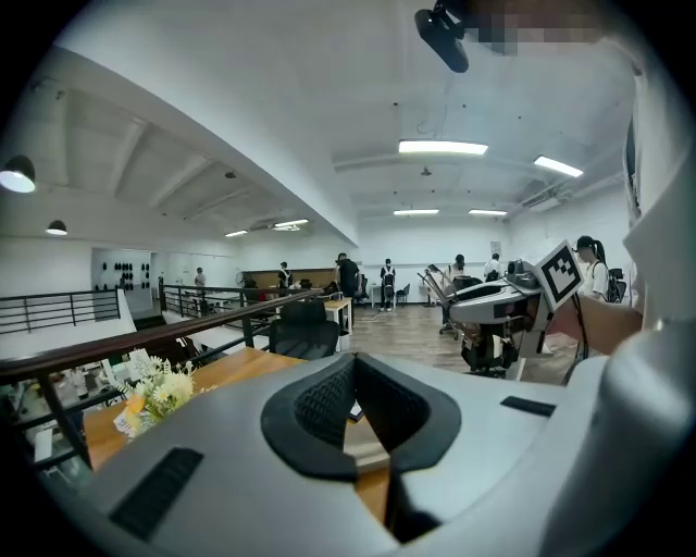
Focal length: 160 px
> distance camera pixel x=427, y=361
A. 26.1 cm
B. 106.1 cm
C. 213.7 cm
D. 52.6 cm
C. 213.7 cm
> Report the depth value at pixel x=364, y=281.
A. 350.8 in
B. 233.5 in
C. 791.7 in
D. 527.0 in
B. 233.5 in
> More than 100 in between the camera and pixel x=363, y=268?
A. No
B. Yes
B. Yes
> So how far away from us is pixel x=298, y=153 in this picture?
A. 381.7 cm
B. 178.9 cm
B. 178.9 cm
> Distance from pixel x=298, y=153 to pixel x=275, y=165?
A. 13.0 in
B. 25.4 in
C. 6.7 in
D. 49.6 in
B. 25.4 in
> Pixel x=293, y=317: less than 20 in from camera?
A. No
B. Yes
A. No
